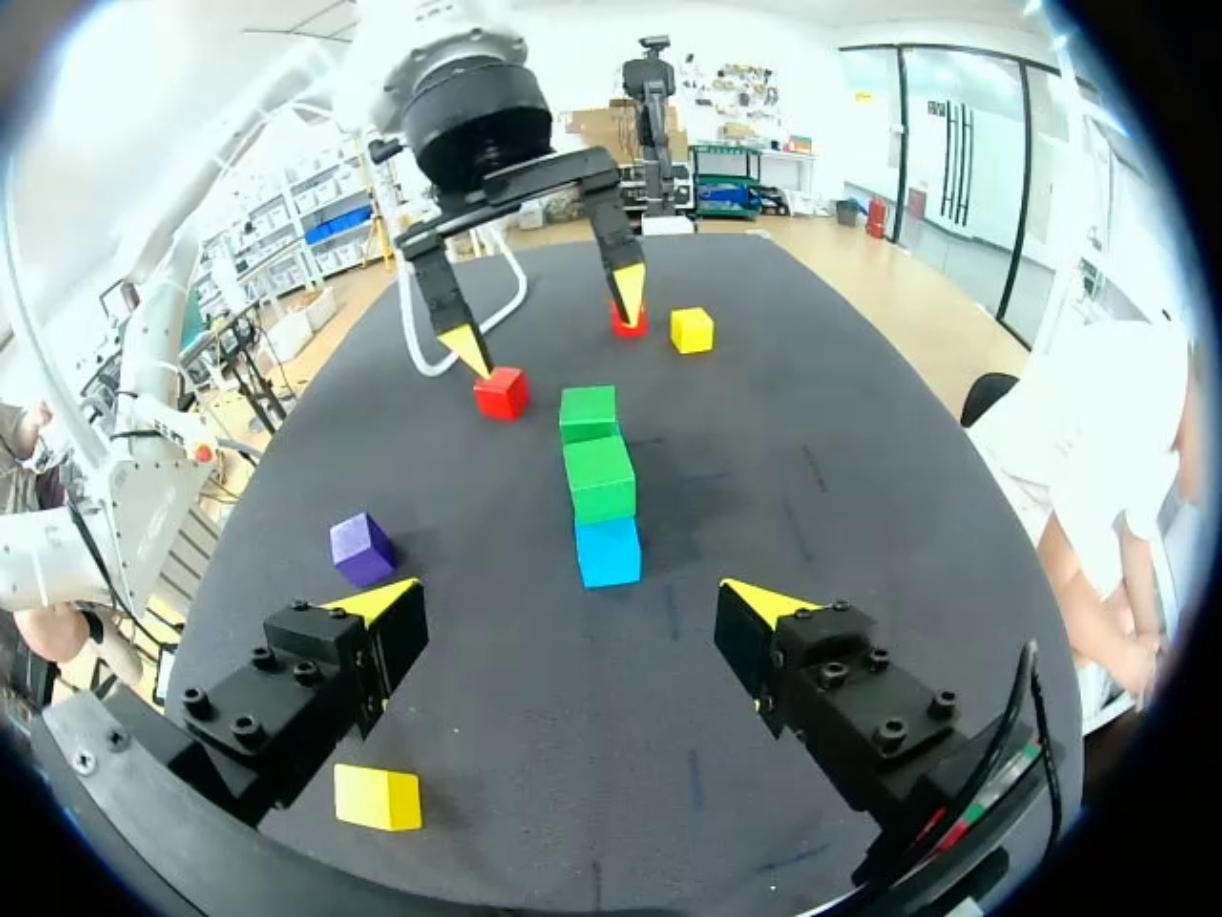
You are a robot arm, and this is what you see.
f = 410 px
If the camera's view of one object were obstructed by the other after lining them up, which would be getting obstructed, the yellow cube seen at 690,323 or the purple cube seen at 363,553?
the yellow cube
Starting at the yellow cube seen at 690,323 in the picture, which horizontal direction leads away from the red cube seen at 503,396, right or left?
right
To carry the red cube seen at 503,396 over to the yellow cube seen at 690,323, should the arm head toward the right side of the frame?
yes
If the photo were a map with north at the top, would the green cube seen at 600,472 be north of the yellow cube seen at 690,323?
no
Suppose a depth sensor read the purple cube seen at 363,553 as exactly as far away as the red cube seen at 503,396, and the reading for the red cube seen at 503,396 was accurate. Was the reading for the purple cube seen at 363,553 too low or too high?
too high
The purple cube seen at 363,553 would fall on which page of a book spread, right or left, if the image is printed mirrored?
right
